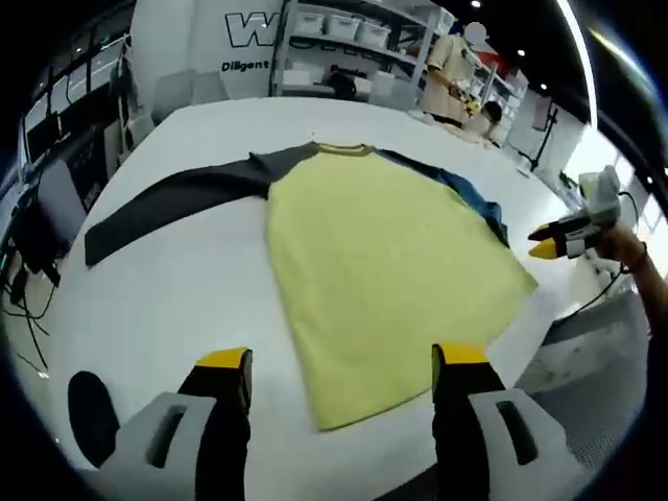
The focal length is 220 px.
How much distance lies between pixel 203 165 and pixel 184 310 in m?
0.275

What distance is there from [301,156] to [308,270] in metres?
0.249

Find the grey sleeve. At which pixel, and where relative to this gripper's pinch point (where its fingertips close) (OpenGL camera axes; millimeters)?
(172,198), offset (-230, 122, -115)

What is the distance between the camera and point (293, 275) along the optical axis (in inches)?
7.92

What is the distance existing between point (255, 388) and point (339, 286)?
0.379ft

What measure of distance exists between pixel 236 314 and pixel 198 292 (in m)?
0.044

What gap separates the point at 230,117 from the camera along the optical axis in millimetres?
531

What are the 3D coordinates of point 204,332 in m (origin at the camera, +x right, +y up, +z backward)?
(-0.108, -0.066, -0.145)

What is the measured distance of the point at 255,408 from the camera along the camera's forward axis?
117 mm

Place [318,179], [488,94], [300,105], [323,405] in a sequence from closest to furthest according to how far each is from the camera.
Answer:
1. [323,405]
2. [318,179]
3. [300,105]
4. [488,94]

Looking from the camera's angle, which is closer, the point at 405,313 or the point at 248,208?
the point at 405,313

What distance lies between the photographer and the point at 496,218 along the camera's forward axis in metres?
0.324

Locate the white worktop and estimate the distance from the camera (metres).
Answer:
[188, 313], 0.152 metres

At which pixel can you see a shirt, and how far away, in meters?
(386, 261), 0.232 meters

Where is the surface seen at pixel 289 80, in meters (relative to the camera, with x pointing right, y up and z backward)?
(-0.441, 1.518, -1.526)

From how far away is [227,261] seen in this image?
0.646 feet

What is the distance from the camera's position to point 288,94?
64.56 inches

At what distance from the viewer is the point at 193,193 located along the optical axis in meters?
0.253

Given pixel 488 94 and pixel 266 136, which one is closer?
pixel 266 136

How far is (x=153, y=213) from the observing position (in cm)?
21.6
